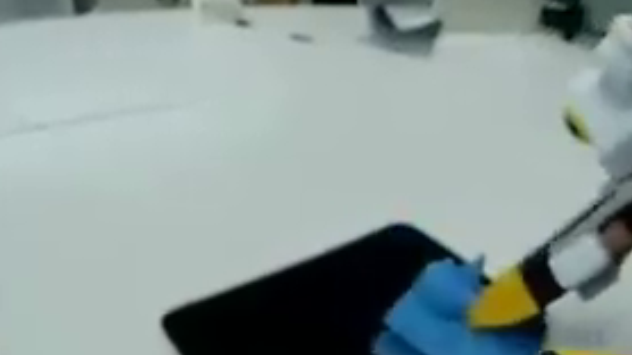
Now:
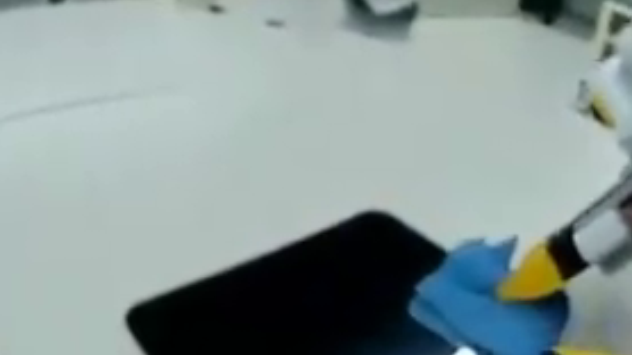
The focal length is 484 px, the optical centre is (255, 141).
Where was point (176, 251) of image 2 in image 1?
[209, 259]
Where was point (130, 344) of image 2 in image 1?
[166, 348]
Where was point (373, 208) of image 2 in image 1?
[399, 221]
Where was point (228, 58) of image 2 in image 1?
[255, 71]
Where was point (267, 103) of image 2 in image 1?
[295, 117]
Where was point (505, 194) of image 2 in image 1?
[527, 208]
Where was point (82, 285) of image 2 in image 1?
[118, 290]
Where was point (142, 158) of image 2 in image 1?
[174, 168]
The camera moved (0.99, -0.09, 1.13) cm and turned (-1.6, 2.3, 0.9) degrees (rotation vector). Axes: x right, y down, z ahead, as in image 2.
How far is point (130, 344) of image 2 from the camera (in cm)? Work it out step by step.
Match in image 1: (166, 348)
Lens distortion: too large to triangulate
Depth ~ 25.0 cm
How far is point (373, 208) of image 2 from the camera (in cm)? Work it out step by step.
Match in image 1: (399, 221)
Lens distortion: small
Without the rotation = (399, 221) rotated by (1.6, -2.3, -0.9) degrees = (379, 204)
Shift in x = 379 - 373 = 6 px, too small to triangulate
Depth ~ 39.9 cm
